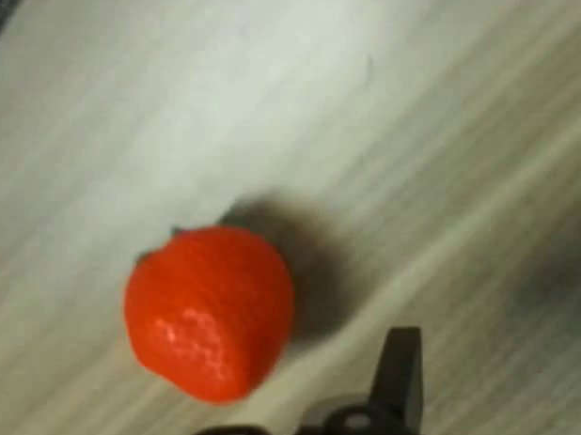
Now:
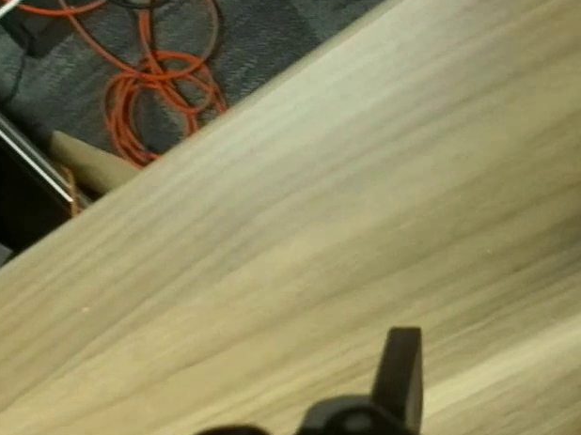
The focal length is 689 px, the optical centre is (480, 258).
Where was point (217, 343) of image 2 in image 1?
out of view
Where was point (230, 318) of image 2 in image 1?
out of view
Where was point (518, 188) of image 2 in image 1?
[97, 322]
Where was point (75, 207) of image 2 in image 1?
hidden
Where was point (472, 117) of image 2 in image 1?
[26, 263]
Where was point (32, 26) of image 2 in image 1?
hidden
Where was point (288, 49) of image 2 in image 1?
hidden
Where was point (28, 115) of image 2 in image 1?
hidden
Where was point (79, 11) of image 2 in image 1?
hidden
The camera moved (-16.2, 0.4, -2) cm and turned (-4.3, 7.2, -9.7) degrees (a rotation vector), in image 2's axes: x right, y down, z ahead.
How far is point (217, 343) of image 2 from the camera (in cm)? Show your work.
Same point in image 1: out of view, so can't triangulate
Depth ≈ 25.5 cm
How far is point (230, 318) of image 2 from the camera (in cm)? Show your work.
Same point in image 1: out of view, so can't triangulate
Depth ≈ 25.1 cm
